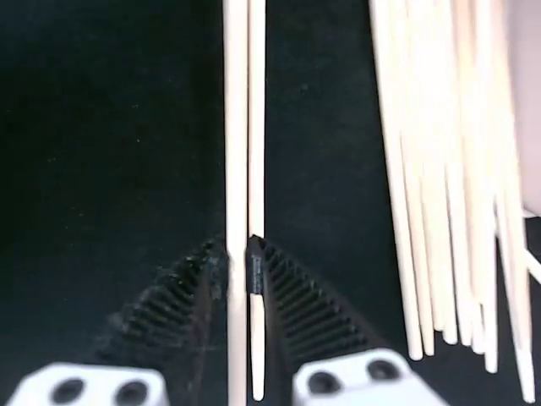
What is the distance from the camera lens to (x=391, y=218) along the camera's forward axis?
0.526 ft

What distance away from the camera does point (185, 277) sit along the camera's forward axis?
0.353 feet

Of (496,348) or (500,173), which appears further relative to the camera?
(496,348)

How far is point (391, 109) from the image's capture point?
5.78 inches

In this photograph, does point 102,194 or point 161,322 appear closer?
point 161,322

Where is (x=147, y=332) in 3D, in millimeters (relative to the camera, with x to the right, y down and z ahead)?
(-27, 31, 89)

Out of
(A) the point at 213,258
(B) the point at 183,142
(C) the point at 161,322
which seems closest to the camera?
(C) the point at 161,322

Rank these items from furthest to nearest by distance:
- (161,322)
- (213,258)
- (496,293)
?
(496,293) > (213,258) > (161,322)

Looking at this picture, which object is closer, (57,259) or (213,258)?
(213,258)

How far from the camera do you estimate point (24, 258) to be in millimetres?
146

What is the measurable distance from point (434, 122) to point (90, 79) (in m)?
0.128

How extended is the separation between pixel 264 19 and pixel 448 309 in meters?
0.144

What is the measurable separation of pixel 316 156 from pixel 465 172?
62mm

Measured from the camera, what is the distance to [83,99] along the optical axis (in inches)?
5.29

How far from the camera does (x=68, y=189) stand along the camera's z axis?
0.464ft

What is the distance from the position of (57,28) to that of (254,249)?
0.098 m

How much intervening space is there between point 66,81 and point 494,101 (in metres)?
0.157

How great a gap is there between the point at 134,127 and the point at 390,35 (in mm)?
98

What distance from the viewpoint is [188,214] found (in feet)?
0.488

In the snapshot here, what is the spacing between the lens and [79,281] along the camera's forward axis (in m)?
0.150

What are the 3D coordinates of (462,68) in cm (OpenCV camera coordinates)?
(7.4, -4.8, 14.4)

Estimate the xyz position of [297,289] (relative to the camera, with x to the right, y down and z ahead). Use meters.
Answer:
(0.009, 0.025, 0.104)

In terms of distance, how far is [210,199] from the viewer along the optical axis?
14.9 centimetres
